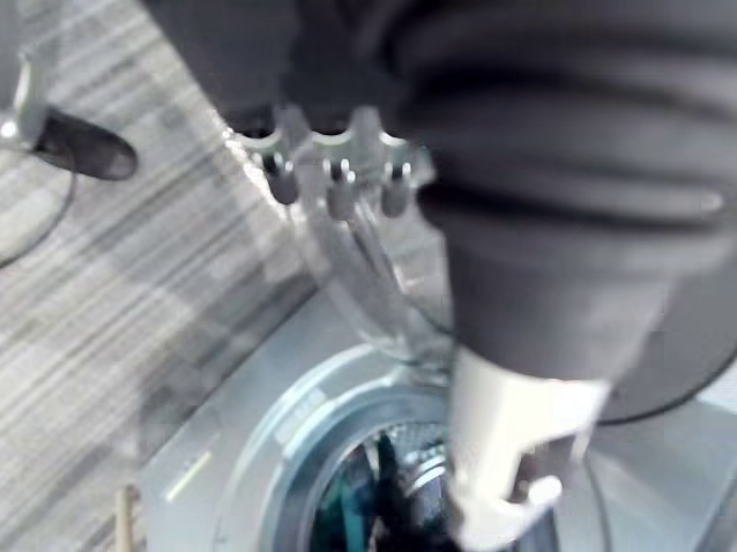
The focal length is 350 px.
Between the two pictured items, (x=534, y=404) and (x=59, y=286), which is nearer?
(x=534, y=404)

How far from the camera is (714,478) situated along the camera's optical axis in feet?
0.799

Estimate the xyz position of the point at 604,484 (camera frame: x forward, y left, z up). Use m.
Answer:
(0.277, -0.196, -0.173)

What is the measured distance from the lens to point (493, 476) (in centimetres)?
6.6

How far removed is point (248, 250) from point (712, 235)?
2.131 ft

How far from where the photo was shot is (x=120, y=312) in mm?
549

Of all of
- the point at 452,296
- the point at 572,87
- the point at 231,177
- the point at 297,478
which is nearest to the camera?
the point at 572,87

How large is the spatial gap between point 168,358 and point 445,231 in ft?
2.207

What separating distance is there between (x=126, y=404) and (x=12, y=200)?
34.2 cm

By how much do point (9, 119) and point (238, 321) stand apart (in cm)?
46.9

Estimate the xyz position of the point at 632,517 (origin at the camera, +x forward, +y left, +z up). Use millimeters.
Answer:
(254, -203, -186)

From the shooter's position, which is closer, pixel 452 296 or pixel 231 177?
pixel 452 296

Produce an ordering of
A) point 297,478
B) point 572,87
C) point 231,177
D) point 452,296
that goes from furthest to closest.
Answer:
1. point 231,177
2. point 297,478
3. point 452,296
4. point 572,87

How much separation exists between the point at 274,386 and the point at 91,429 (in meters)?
0.299

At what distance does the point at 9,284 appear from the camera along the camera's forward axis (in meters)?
0.470

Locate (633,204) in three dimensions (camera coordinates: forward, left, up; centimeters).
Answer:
(4.0, -3.1, 0.8)

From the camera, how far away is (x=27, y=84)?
0.766 ft

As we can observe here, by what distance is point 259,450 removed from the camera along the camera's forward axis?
1.638 ft

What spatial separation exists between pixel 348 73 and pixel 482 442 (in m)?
0.074

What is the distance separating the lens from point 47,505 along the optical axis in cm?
55.6

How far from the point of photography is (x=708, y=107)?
0.115 feet

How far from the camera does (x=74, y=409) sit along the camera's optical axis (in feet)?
1.792

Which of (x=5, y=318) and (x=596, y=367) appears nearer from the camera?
(x=596, y=367)
